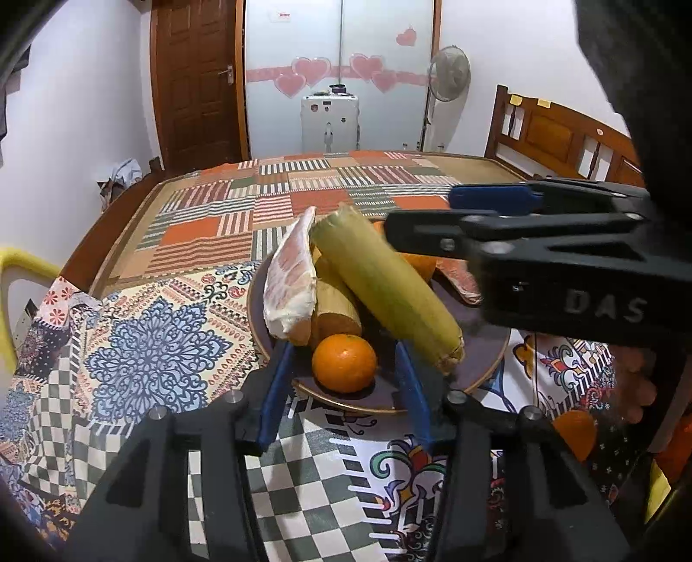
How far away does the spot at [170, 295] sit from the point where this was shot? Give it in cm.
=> 21cm
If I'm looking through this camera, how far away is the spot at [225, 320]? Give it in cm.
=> 19cm
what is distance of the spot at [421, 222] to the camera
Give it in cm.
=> 10cm
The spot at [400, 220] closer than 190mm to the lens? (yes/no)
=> Yes
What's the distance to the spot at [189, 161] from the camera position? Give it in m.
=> 2.10m
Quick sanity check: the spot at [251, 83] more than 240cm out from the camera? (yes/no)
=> No
